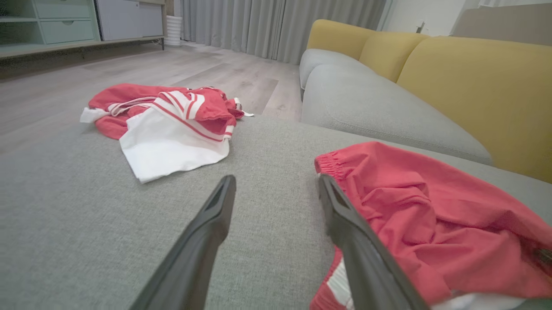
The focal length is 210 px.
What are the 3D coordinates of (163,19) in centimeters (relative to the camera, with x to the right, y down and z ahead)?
(-129.9, -167.4, 234.4)

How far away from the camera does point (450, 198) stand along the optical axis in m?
0.217

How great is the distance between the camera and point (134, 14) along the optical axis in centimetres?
192.5

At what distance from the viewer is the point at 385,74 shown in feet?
5.348

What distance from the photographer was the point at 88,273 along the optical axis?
0.141 m

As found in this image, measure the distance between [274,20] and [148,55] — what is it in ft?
6.384

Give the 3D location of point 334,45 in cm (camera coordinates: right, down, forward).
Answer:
(70.0, -144.1, 251.1)

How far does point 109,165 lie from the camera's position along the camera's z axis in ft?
0.738

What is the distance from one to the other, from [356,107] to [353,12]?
3229 millimetres

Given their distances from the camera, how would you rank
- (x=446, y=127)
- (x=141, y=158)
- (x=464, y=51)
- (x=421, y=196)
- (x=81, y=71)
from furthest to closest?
(x=81, y=71)
(x=464, y=51)
(x=446, y=127)
(x=141, y=158)
(x=421, y=196)

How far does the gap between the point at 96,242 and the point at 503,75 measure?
3.740 ft

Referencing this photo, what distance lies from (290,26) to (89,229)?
3711 mm

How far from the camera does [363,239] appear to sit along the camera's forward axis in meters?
0.068

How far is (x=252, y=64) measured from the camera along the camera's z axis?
273.5 centimetres

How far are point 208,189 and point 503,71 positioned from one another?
3.471 feet

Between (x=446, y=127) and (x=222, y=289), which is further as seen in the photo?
(x=446, y=127)

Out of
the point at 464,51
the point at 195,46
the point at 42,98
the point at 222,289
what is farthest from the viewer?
the point at 195,46

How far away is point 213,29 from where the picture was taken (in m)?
3.307

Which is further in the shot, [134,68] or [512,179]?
[134,68]

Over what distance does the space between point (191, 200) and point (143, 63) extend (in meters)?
2.263

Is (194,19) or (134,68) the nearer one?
(134,68)

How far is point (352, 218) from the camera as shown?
0.246ft

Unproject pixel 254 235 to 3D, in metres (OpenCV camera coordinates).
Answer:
(-0.019, 0.062, 0.184)
